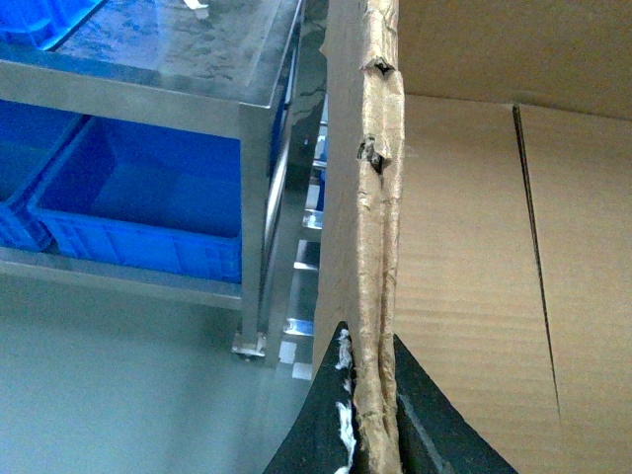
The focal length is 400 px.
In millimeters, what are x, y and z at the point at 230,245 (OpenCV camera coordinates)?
(-187, -2, 789)

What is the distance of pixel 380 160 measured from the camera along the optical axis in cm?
7.9

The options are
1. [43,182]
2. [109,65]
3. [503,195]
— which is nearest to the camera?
[503,195]

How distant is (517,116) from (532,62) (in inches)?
2.03

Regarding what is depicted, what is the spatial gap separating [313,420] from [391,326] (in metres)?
0.024

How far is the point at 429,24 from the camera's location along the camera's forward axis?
0.263 meters

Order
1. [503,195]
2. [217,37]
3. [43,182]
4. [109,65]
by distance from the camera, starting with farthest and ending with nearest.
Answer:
1. [43,182]
2. [217,37]
3. [109,65]
4. [503,195]

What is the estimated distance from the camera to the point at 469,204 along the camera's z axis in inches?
11.82

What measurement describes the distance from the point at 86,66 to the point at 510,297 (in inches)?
21.56

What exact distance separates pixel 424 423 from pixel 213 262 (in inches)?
32.30

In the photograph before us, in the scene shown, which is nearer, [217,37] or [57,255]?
[217,37]

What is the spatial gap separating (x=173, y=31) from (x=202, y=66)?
0.377 feet

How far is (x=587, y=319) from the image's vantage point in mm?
277

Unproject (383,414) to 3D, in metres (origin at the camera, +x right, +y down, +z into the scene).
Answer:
(0.011, 0.030, 0.072)

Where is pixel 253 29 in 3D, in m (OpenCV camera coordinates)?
(-0.117, -0.355, 0.644)

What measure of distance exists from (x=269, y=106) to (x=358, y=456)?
1.590 ft

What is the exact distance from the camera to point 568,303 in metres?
0.279

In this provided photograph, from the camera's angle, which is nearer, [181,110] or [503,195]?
[503,195]

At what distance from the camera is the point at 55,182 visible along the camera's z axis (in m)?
0.813

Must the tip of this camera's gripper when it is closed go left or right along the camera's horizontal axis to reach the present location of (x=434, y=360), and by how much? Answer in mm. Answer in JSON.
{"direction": "right", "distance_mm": 64}

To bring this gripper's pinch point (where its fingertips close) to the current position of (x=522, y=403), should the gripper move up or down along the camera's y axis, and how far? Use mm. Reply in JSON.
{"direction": "down", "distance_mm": 79}

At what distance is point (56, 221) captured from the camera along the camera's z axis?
2.556 feet

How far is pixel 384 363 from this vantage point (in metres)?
0.075

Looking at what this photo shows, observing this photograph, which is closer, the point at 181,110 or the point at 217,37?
the point at 181,110

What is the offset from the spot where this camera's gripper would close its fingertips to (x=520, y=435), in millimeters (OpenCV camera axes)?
(114, 97, 148)

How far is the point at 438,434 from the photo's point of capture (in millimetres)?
63

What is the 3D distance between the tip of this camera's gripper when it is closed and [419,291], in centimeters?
18.5
